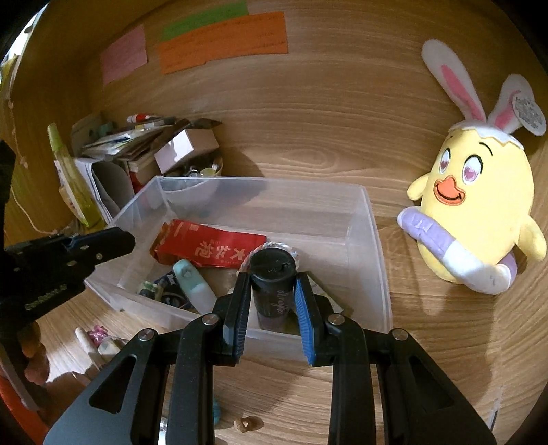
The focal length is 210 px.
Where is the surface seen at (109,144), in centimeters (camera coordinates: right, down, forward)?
(-23.7, -12.2, 22.8)

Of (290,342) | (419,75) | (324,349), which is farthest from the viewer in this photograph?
(419,75)

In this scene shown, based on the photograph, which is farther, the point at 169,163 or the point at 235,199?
the point at 169,163

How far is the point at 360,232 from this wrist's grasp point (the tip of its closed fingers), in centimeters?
11.1

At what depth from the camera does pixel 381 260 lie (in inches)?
5.24

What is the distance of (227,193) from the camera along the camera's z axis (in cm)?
24.1

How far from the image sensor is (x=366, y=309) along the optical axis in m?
0.14

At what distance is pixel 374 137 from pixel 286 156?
13.0 centimetres

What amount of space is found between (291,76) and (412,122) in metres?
0.17

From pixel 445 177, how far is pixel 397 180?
0.11 metres

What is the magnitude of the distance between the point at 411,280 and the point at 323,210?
0.435ft

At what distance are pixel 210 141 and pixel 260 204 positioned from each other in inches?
5.53

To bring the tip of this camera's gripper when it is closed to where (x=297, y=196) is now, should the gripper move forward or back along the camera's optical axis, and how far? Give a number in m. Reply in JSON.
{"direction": "forward", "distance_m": 0.096}

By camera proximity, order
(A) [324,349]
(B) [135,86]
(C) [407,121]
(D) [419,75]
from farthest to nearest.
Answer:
(B) [135,86], (C) [407,121], (D) [419,75], (A) [324,349]

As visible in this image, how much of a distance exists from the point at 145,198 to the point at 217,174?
0.11m

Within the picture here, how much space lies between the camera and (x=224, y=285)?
210 mm

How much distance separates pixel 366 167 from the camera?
27.1 cm

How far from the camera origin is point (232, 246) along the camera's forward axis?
0.24m

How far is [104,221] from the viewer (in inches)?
12.16

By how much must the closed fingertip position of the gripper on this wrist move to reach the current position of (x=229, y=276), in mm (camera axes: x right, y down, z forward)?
(-44, 16, 88)

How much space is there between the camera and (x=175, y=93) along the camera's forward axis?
0.27 meters

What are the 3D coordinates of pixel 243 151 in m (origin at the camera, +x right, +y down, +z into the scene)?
(-0.043, -0.118, 0.315)

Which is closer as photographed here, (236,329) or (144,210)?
(236,329)

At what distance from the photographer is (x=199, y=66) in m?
0.23

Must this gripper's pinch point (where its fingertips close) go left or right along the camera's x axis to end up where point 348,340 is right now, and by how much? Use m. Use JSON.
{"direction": "right", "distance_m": 0.025}

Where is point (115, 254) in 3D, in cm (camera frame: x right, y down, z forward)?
(-12.3, 2.2, 13.4)
